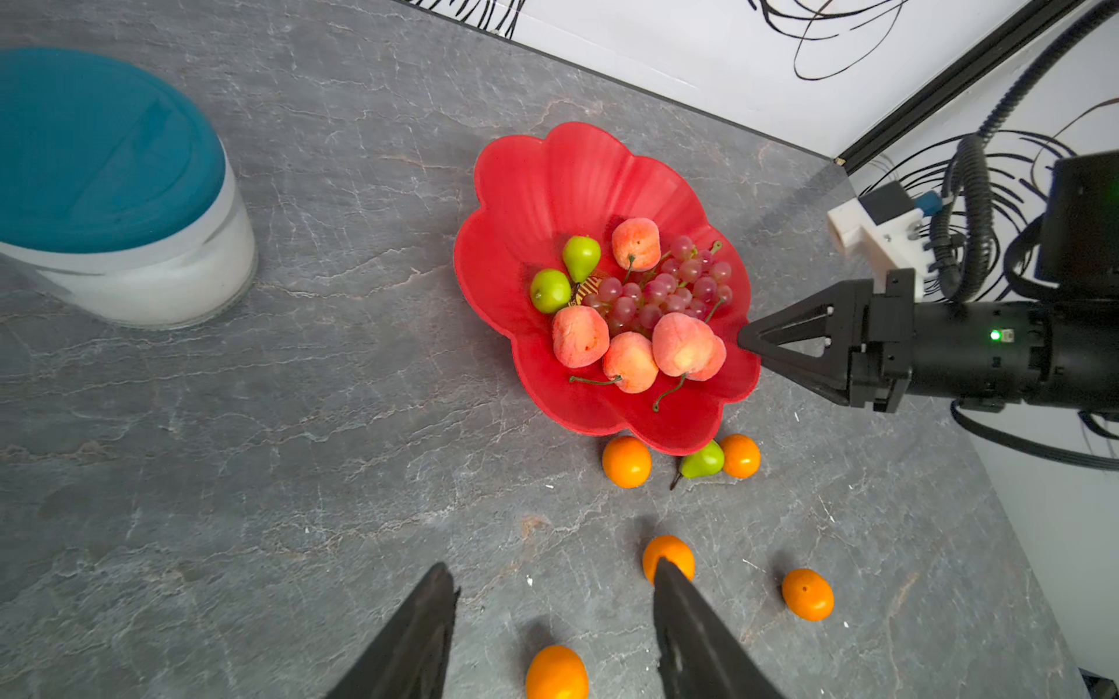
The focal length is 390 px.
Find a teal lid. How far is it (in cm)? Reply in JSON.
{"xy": [111, 149], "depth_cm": 15.0}
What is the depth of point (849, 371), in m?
0.250
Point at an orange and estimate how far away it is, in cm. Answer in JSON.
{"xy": [810, 598], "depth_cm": 28.4}
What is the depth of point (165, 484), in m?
0.184
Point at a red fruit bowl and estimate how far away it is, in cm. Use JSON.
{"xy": [565, 185], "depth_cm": 33.0}
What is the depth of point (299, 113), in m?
0.279
